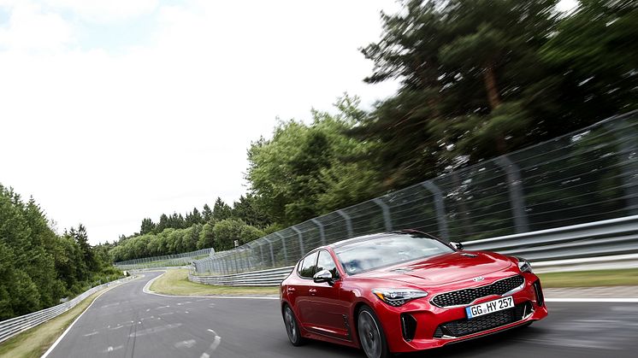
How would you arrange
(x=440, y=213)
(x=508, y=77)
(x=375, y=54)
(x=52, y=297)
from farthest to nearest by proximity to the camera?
(x=52, y=297)
(x=375, y=54)
(x=508, y=77)
(x=440, y=213)

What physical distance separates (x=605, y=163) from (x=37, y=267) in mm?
73508

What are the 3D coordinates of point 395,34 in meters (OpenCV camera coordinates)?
(2.92, -5.52, 21.84)

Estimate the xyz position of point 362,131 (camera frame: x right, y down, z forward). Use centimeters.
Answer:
(178, -197, 2350)

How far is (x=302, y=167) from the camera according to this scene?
139ft

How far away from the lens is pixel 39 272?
68.9m

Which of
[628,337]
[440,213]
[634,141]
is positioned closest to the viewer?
[628,337]

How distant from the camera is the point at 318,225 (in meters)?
20.4

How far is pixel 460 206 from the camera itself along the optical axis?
43.1 ft

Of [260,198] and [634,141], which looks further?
[260,198]

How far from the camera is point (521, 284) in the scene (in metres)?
5.33

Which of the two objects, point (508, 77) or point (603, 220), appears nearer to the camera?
point (603, 220)

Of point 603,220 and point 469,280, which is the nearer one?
point 469,280

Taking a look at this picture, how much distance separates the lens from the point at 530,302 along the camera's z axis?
5.38m

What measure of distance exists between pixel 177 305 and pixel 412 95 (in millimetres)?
13638

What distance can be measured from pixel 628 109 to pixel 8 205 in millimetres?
70200

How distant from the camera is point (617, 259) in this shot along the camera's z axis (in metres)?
8.93

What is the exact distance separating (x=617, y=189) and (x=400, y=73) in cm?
1408

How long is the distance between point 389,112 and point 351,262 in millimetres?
16606

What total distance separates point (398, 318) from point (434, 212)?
887 centimetres

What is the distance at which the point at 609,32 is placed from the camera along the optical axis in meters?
16.0

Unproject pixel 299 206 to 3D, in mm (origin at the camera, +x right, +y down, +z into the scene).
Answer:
(-1398, 1988, 41531)

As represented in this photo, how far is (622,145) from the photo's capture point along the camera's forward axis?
902cm
